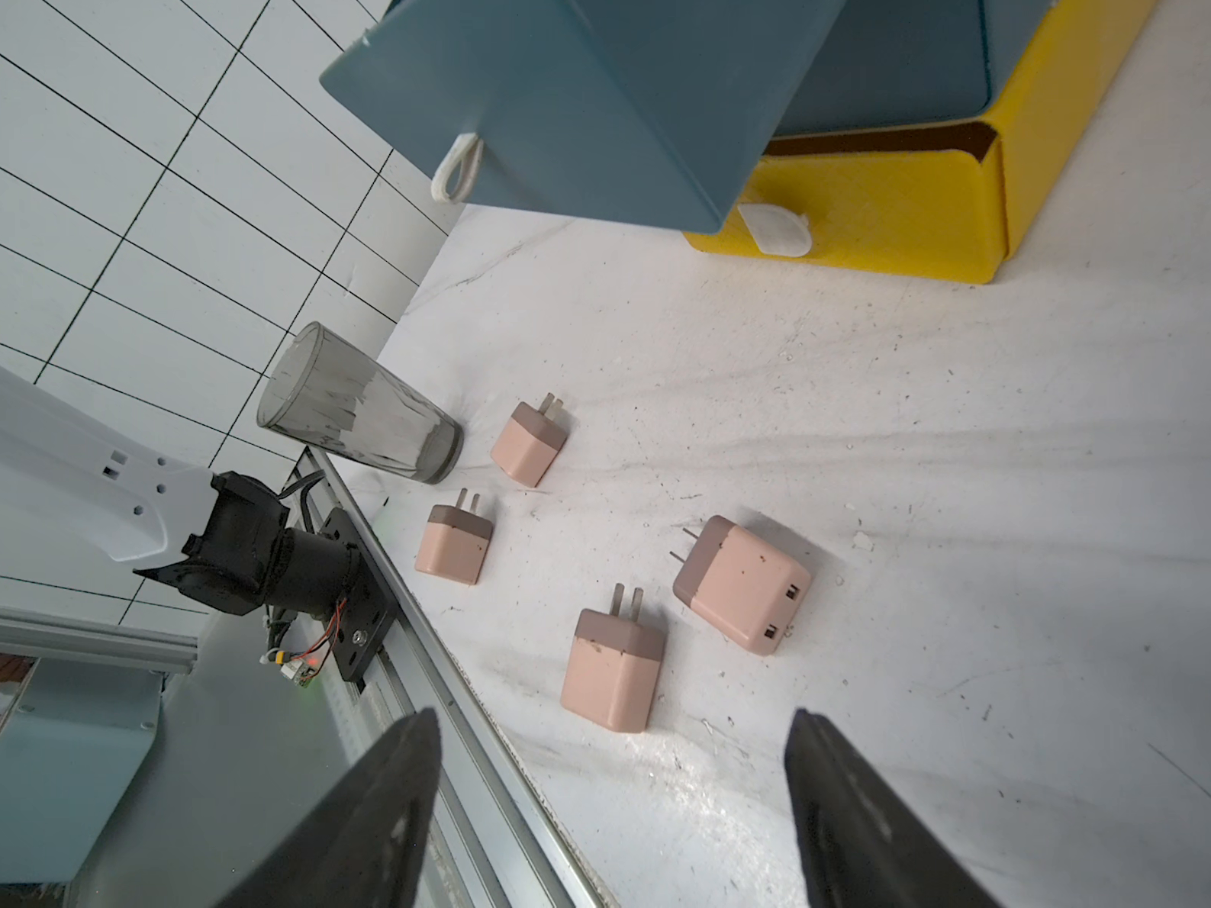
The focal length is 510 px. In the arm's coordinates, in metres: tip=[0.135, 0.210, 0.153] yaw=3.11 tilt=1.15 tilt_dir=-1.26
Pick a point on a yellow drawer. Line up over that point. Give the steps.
Yellow drawer: pixel (890, 206)
Going straight down, the gripper lands at: (843, 775)
Offset right in the picture: about 0.078 m
Offset up in the picture: about 0.189 m
Picture right, in the arm's axes = (cos(yaw), sin(yaw)) = (cos(3.11), sin(3.11)) = (-1.000, 0.032)
Picture up, in the arm's axes = (-sin(yaw), cos(yaw)) = (-0.032, -1.000)
Move = offset right * picture right + offset up * picture up = 0.078 * (-1.000, 0.032) + 0.189 * (-0.032, -1.000) = (-0.084, -0.187) m
Goal = tip + move = (0.135, 0.210) + (-0.084, -0.187) = (0.051, 0.023) m
Distance to move = sqrt((-0.084)^2 + (-0.187)^2) = 0.205 m
Lined up to begin with (within 0.02 m)? 0.205 >= 0.02, so no
